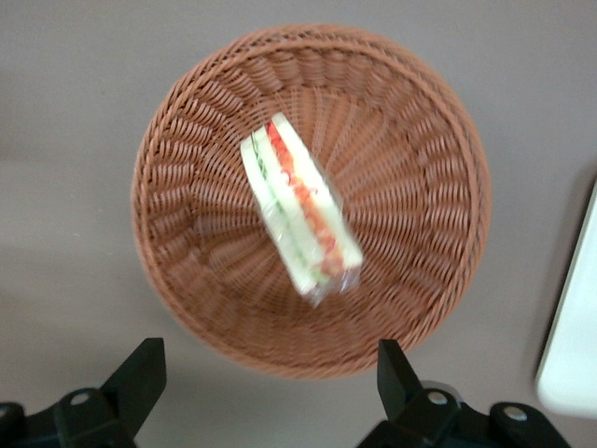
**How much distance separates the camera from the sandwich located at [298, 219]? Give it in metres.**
Maybe 0.244 m.

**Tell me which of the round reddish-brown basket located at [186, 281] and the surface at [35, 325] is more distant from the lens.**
The surface at [35, 325], by depth.

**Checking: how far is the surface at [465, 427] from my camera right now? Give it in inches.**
It's 3.9 in away.

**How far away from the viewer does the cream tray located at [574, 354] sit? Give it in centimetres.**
Estimated at 37.4 cm.

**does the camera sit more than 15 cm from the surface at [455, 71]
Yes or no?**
Yes.

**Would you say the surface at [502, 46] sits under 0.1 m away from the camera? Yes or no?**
No.

